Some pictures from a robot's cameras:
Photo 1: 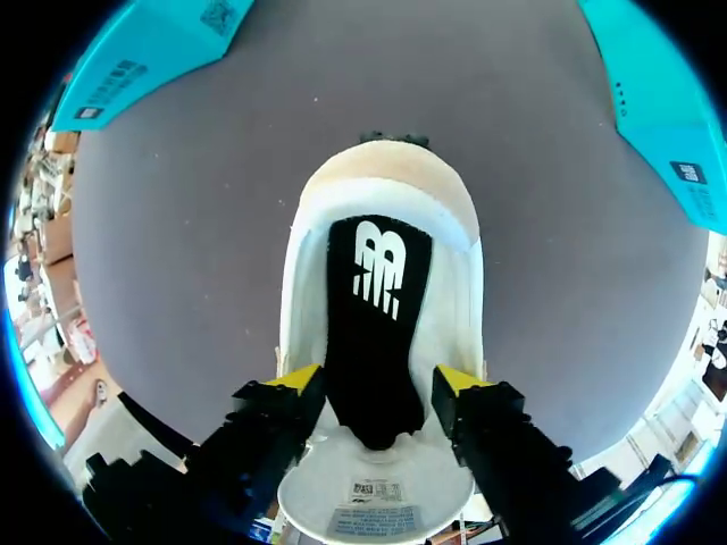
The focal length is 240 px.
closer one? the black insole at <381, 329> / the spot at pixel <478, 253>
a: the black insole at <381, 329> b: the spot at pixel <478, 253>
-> b
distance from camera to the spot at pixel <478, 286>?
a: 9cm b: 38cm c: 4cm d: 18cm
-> a
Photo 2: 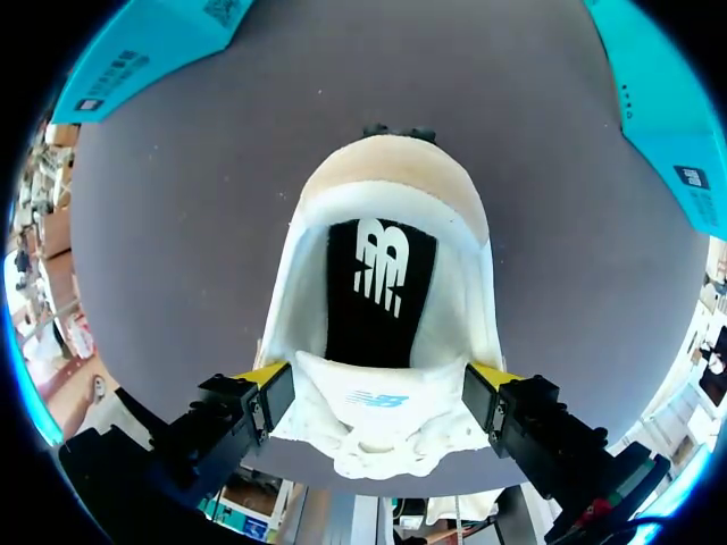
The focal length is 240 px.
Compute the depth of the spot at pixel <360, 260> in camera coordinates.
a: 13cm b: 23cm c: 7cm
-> a
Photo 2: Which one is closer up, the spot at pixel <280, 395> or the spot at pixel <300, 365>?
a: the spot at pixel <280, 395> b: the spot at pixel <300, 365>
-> a
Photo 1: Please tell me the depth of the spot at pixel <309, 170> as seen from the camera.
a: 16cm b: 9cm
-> a
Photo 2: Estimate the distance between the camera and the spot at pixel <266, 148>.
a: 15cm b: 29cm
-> a
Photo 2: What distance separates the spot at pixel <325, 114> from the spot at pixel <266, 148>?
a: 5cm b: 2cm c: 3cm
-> a
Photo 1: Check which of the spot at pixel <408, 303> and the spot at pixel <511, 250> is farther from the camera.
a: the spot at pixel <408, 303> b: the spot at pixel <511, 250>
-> b
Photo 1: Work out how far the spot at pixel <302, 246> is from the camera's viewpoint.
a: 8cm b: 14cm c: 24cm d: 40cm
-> a
